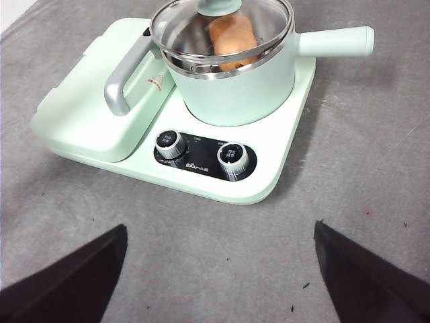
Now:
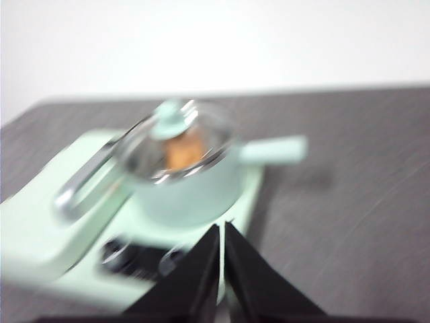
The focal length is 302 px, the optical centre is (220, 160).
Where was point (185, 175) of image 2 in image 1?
[238, 69]
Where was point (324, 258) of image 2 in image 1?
[375, 158]
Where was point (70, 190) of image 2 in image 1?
[116, 83]
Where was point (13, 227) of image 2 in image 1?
[66, 117]
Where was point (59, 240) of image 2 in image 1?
[113, 132]
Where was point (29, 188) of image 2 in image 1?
[74, 78]
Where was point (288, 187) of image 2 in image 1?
[343, 81]
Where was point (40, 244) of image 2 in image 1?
[96, 135]
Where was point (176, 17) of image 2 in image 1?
out of view
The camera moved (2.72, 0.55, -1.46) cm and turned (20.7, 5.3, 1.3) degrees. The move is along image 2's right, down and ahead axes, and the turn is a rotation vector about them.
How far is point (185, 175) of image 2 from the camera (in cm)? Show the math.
Match in image 1: (238, 69)
Lens distortion: small
Corrected for the turn = (238, 69) rotated by (-20.7, -5.3, -1.3) degrees = (209, 181)
Disparity in x = 209 - 185 = 24 px
Pixels from centre = 209 - 220 = -11 px
Depth = (focal length * move right - pixels from centre * move ahead) / disparity = (302 * 2.72 - (-11) * (-1.46)) / 24 = (821.44 - 16.06) / 24 = 805.38 / 24 = 33.6 cm
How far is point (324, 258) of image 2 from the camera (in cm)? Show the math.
Match in image 1: (375, 158)
Lens distortion: small
Corrected for the turn = (375, 158) rotated by (-20.7, -5.3, -1.3) degrees = (351, 266)
Disparity in x = 351 - 324 = 27 px
Pixels from centre = 351 - 220 = 131 px
Depth = (focal length * move right - pixels from centre * move ahead) / disparity = (302 * 2.72 - 131 * (-1.46)) / 27 = (821.44 - (-191.26)) / 27 = 1012.7 / 27 = 37.5 cm
